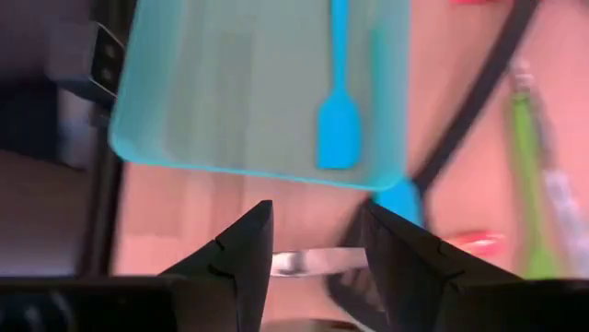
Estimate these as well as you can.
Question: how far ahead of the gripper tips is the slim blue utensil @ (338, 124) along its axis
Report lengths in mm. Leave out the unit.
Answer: 160

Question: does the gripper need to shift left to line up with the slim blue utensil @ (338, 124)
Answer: No.

